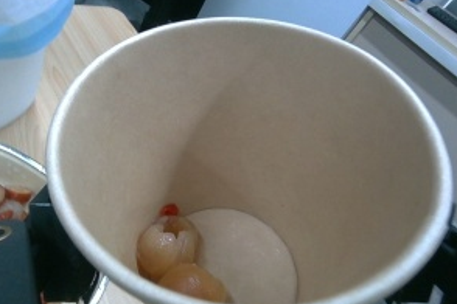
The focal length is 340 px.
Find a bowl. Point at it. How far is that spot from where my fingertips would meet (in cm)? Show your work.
Where the fingertips would meet: pixel (221, 166), depth ≈ 11.2 cm
Bowl: pixel (235, 118), depth ≈ 13.3 cm
Ahead = object depth - fingertip depth = 13.3 - 11.2 = 2.1 cm
Right of the fingertips ≈ 0.7 cm
Down from the fingertips ≈ -1.7 cm
Straight-line distance = √(ahead² + right² + down²) = √(2.1² + 0.7² + (-1.7)²) = 2.8 cm
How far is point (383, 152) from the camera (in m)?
0.085
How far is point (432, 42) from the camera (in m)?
1.108
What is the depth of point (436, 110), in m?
1.167
